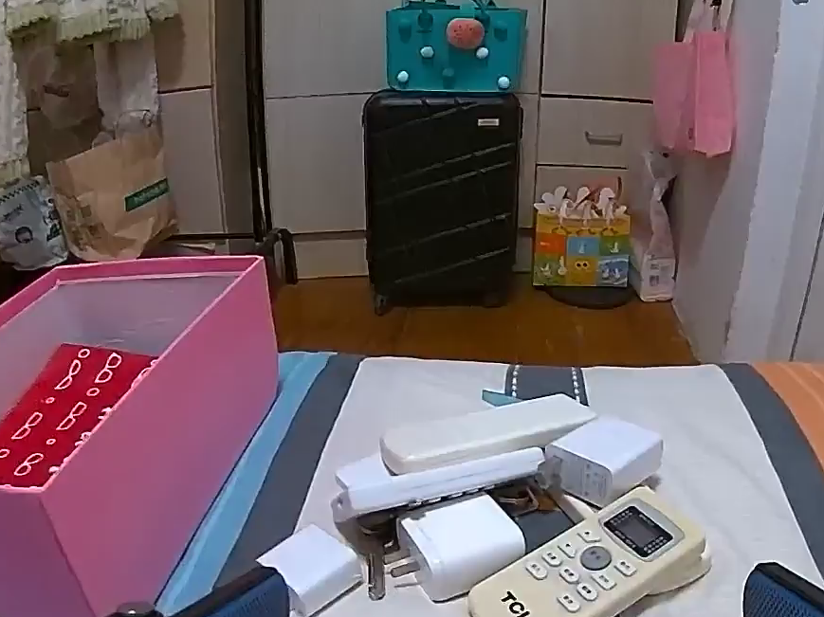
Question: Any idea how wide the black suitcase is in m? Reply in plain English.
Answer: Width-wise, the black suitcase comes in at 0.36 m.

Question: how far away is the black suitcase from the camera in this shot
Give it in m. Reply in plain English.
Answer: The distance between the lens and the black suitcase is 1.54 m.

